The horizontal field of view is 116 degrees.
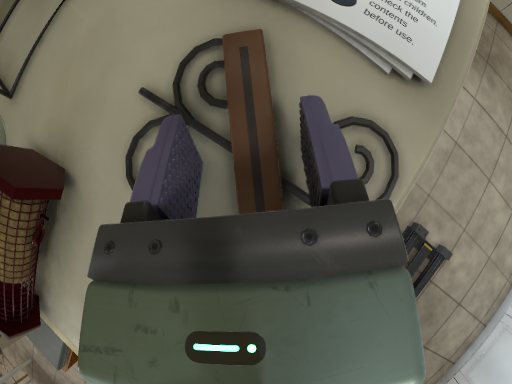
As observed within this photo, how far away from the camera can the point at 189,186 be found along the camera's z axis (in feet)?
0.39

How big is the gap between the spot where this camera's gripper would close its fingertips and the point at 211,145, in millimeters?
57

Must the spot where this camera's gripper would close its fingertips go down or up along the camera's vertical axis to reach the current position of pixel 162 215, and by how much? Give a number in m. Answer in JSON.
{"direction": "down", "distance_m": 0.040}

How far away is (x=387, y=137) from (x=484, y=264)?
4.806ft

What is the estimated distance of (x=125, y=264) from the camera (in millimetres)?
66

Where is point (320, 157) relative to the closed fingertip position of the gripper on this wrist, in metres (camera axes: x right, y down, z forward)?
(0.028, 0.018, -0.041)

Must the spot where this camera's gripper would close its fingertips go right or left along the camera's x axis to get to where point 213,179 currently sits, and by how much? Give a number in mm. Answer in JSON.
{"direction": "left", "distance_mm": 25}

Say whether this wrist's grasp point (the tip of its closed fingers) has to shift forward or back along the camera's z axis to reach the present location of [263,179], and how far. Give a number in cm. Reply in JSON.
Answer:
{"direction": "forward", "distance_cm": 3.6}

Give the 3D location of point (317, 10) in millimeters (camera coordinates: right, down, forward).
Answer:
(45, -132, 148)

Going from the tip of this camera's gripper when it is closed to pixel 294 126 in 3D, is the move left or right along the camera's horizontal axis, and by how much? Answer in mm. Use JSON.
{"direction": "right", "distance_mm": 32}

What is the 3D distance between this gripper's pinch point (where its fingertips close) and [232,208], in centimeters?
6.7

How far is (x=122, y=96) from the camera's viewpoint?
183mm

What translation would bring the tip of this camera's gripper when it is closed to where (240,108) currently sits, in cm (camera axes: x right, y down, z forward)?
(-0.5, -2.5, 3.5)

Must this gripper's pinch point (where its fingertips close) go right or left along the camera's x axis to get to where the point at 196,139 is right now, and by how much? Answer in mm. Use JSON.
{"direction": "left", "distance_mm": 38}

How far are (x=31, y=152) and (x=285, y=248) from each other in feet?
0.83

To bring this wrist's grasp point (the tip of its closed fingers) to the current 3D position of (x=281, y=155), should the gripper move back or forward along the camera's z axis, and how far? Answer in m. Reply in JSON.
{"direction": "forward", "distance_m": 0.045}

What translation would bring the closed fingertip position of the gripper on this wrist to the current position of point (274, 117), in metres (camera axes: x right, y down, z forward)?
(0.018, -0.021, 0.044)

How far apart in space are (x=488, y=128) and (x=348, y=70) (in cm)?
138.7

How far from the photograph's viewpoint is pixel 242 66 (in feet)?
0.52

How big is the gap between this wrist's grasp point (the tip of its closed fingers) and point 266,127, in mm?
38
